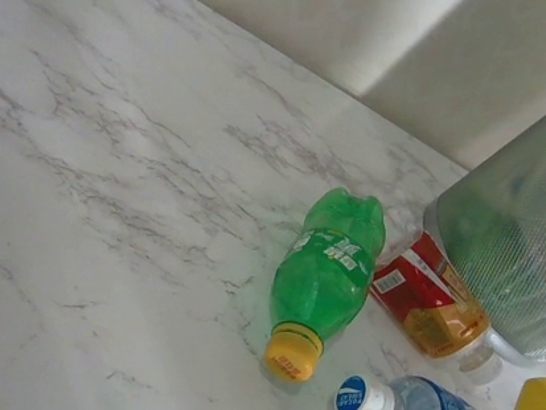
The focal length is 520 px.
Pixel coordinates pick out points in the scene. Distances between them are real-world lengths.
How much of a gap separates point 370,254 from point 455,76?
1.254 ft

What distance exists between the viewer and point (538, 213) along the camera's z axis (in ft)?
1.525

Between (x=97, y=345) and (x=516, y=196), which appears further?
(x=516, y=196)

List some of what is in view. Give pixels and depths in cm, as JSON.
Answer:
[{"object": "green plastic bottle", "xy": [327, 271], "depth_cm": 32.0}]

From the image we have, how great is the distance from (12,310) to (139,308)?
0.221ft

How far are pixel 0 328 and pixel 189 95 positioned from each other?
9.79 inches

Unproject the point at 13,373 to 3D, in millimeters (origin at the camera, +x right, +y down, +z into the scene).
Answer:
(-115, 75, 219)

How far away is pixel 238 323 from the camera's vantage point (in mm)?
320

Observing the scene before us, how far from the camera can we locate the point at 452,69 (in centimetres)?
63.8

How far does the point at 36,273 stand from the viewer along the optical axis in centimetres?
25.2

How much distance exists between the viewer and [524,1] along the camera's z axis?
0.577m

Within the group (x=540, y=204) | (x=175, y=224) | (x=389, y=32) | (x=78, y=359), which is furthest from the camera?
(x=389, y=32)

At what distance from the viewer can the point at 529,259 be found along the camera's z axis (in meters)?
0.469

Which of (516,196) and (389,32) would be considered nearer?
(516,196)

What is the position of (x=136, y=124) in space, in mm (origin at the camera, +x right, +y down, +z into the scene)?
(-95, -55, 361)

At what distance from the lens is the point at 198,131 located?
1.322ft

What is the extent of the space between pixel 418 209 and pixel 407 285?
0.199 meters

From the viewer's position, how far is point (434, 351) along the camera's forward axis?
0.415 metres
